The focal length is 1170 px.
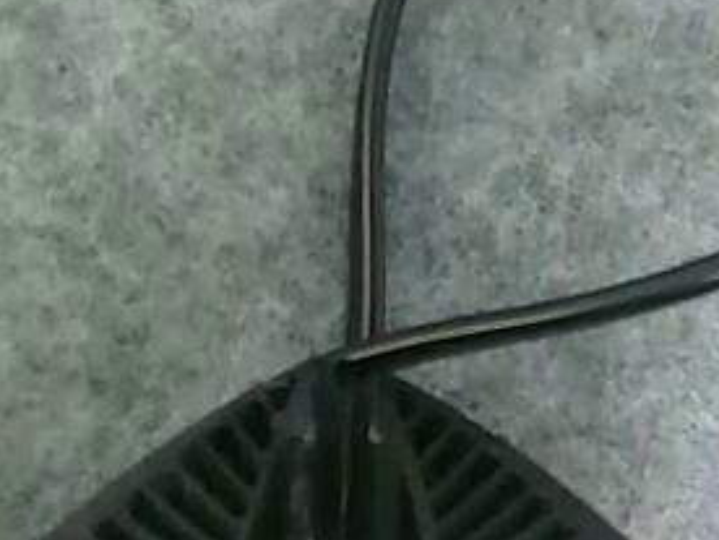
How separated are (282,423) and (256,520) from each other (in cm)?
1.3

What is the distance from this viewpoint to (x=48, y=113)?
5.29 inches

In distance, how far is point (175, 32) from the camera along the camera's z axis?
0.136 metres

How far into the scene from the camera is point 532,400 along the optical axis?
14.0 cm

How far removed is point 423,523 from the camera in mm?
104

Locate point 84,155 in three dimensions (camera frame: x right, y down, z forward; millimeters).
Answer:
(-31, -13, 135)

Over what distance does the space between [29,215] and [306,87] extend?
0.112ft

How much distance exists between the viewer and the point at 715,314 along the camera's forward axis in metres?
0.143

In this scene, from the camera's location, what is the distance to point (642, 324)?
5.59 inches

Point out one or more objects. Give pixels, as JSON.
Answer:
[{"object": "black cord", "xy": [373, 110]}]

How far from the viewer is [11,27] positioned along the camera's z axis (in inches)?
5.28

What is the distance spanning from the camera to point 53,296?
134mm

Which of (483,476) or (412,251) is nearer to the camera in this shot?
(483,476)

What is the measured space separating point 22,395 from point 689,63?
8.8 cm

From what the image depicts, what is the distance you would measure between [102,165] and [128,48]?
14 millimetres

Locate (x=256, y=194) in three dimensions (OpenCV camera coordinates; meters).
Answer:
(-0.012, -0.009, 0.137)

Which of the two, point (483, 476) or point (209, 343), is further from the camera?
point (209, 343)
